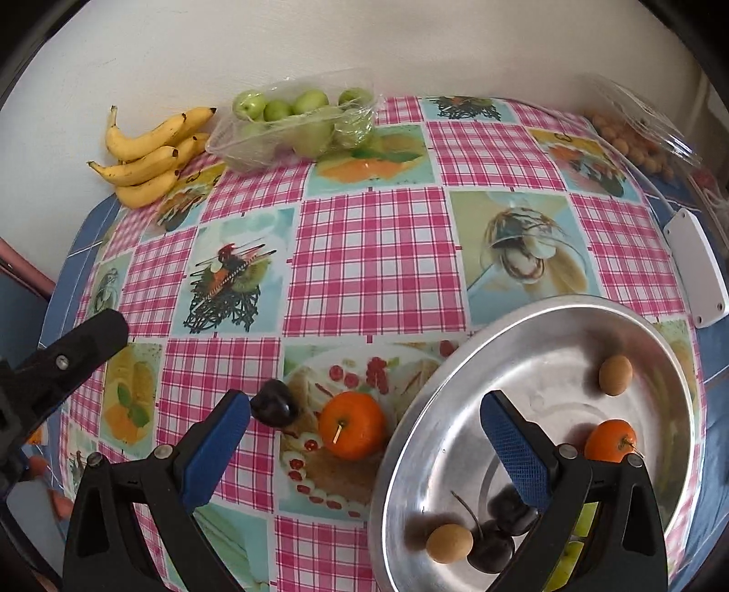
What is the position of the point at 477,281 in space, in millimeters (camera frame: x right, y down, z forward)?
(77, -21, 177)

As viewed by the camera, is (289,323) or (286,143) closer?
(289,323)

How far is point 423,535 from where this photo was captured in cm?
12.1

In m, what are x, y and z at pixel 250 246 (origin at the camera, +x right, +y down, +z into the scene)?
(-0.098, -0.058, 0.225)

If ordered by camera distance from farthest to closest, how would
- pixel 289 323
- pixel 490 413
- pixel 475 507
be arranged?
pixel 289 323 → pixel 475 507 → pixel 490 413

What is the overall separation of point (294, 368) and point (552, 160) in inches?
12.15

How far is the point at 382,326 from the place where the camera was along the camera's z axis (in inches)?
6.98

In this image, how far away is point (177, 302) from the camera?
0.725 ft

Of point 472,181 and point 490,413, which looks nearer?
point 490,413

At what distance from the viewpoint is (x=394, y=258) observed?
194mm

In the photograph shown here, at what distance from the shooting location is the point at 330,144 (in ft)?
0.772

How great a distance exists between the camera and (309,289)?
0.198m

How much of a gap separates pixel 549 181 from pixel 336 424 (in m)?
0.264

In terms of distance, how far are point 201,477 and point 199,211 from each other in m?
0.293

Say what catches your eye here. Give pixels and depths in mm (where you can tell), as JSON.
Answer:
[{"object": "small orange fruit", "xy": [610, 441]}, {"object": "counter", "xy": [373, 255], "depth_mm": 198}, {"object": "metal tray", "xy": [460, 392], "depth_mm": 138}, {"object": "loose dark cherry", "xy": [273, 404], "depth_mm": 149}, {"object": "bananas", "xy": [150, 157], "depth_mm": 255}, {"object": "loose orange fruit", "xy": [352, 431], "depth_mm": 129}]

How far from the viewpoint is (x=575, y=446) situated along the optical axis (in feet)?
0.406

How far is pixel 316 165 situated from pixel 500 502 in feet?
1.029

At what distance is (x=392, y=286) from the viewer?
18.7 centimetres
